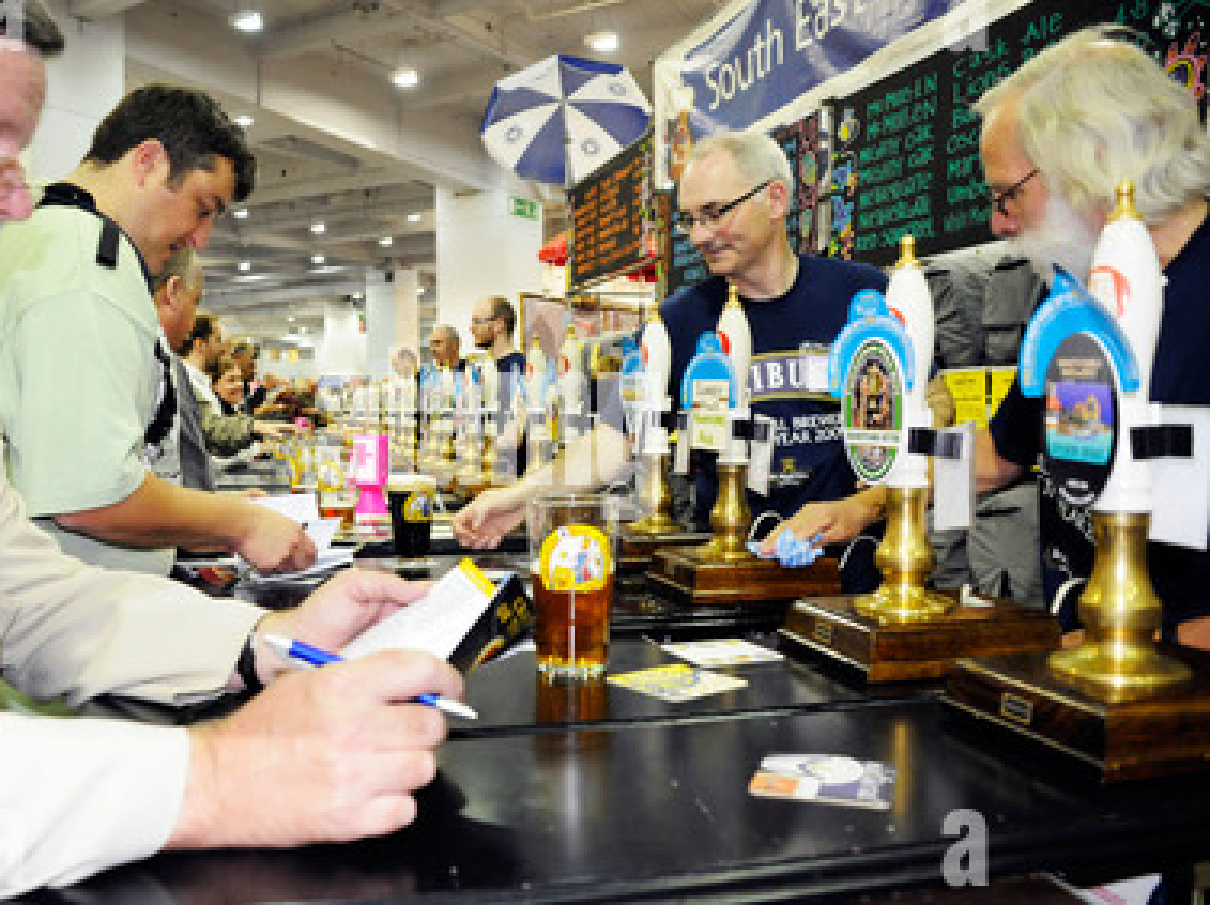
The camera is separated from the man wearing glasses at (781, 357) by 198.0 centimeters.
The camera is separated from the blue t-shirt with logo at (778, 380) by 196.0 centimeters.
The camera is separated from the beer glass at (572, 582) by 115.3 centimeters.
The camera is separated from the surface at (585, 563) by 116.1 centimeters.
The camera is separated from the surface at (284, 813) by 83.4 centimeters.
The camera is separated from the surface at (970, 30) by 245.1 centimeters.
